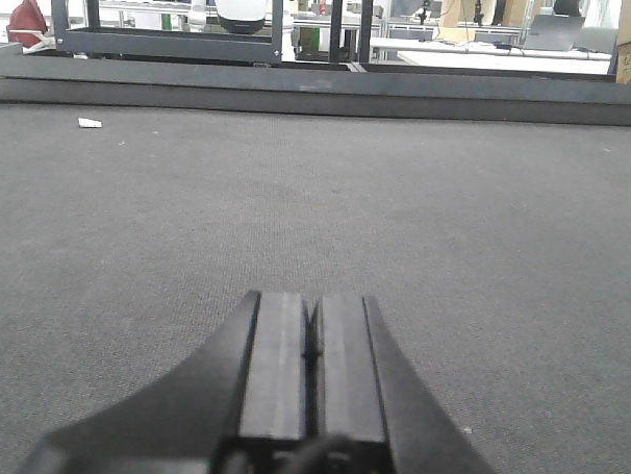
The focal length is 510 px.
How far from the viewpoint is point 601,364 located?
13.37 inches

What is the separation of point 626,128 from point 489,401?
0.87 meters

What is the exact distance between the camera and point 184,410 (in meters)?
0.07

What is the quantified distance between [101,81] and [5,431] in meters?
0.76

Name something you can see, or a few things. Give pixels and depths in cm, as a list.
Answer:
- small white scrap (89, 123): 77.9 cm

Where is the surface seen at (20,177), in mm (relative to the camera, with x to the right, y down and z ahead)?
(-329, -66, 566)

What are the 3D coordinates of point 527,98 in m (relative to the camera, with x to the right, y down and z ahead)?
(0.388, -0.255, 0.956)

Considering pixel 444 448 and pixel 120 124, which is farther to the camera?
pixel 120 124

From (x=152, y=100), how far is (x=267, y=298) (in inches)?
34.20

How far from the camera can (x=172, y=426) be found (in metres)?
0.07

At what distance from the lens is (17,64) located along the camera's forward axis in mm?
858

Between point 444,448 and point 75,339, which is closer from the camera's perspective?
point 444,448

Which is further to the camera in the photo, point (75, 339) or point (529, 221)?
point (529, 221)

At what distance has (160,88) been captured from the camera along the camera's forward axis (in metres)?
0.89

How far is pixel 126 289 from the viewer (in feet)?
1.23

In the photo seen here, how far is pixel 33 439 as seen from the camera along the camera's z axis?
257 millimetres

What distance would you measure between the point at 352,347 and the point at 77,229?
1.400ft

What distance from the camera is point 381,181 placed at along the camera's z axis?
632mm
